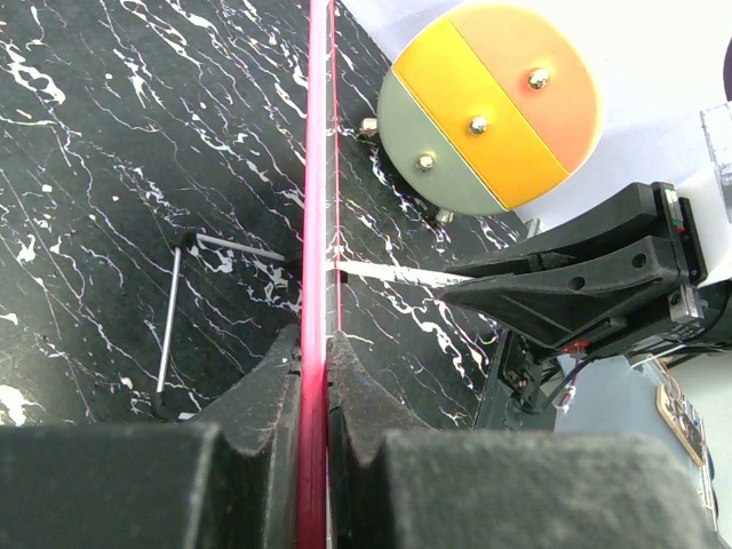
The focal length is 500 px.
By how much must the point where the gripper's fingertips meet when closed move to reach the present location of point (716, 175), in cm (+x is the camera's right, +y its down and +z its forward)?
(16.9, -6.2, 8.1)

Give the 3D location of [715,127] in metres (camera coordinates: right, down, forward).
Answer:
(0.152, -0.064, 0.229)

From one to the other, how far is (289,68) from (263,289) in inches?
12.48

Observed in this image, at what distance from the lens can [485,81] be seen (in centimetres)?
54.1

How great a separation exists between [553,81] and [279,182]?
0.975ft

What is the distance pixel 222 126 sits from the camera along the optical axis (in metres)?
0.485

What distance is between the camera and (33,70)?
0.367 m

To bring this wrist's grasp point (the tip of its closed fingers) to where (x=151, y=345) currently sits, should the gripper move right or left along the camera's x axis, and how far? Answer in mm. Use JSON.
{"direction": "left", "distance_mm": 139}

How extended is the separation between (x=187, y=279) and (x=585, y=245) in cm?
28.5

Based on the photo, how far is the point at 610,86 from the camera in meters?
0.749

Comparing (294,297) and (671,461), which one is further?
(294,297)

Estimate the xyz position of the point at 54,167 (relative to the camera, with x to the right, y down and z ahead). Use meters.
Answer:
(-0.233, -0.080, 0.347)

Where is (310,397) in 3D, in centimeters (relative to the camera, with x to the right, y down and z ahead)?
(-1.3, 2.8, 11.0)

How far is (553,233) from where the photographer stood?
11.84 inches

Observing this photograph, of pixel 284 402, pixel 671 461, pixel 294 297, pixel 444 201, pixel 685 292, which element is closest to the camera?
pixel 671 461

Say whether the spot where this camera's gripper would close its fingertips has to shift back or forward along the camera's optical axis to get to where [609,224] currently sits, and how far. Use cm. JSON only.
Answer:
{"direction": "forward", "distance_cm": 13.0}

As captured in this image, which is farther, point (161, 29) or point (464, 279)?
point (161, 29)

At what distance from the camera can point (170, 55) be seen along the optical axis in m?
0.475

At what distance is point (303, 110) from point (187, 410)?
385 millimetres

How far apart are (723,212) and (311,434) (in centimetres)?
23.2

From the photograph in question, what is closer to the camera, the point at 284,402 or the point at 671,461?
the point at 671,461

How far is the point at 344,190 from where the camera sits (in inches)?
22.60

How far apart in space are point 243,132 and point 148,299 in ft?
0.726

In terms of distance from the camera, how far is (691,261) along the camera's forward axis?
259mm

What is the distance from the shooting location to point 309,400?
109 millimetres

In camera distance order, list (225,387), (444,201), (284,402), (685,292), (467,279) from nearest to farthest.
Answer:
(284,402)
(685,292)
(467,279)
(225,387)
(444,201)

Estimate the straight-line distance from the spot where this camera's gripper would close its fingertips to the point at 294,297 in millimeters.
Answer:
312
